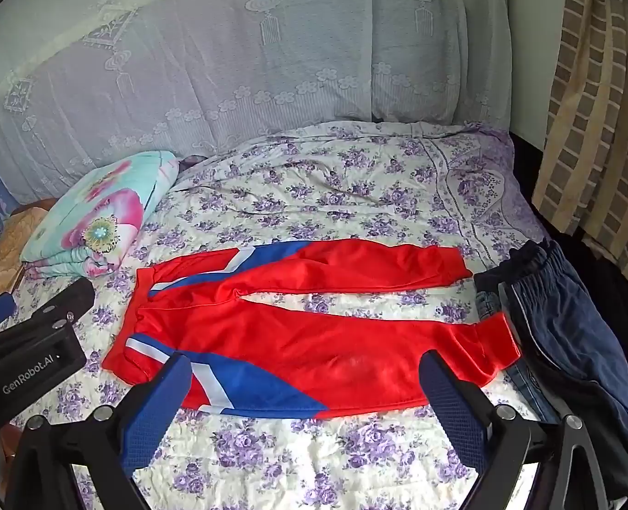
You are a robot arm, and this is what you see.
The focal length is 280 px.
Judging by depth only, is point (243, 495) nearer to the viewer than point (369, 332)? Write 1 for yes and 0 for no. 1
Please tell me the depth of point (522, 185) as seen from the camera. 58.3 centimetres.
Tell me the distance from the camera to point (218, 119). 70.6 centimetres.
distance camera point (216, 261) 52.8 centimetres.
Find the depth of point (439, 68). 57.9 centimetres.
